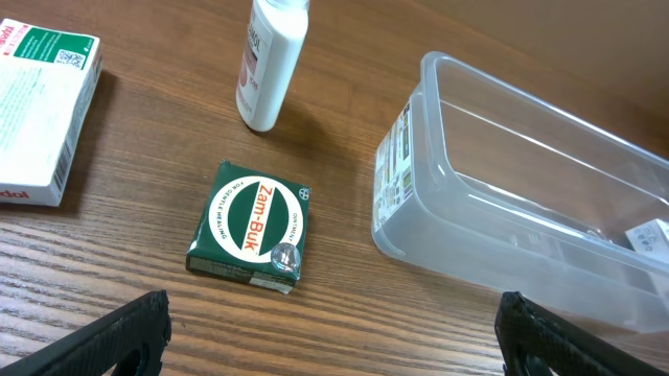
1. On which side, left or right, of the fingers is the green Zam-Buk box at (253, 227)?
left
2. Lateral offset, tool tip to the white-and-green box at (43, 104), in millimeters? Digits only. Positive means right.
-163
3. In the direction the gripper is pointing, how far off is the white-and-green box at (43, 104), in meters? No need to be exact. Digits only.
0.12
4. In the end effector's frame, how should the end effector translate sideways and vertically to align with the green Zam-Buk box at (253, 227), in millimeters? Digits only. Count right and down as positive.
(-46, 34)
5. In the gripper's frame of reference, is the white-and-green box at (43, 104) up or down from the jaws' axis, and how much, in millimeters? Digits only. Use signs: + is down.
-31
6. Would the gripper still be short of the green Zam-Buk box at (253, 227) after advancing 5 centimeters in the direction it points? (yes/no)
Yes.
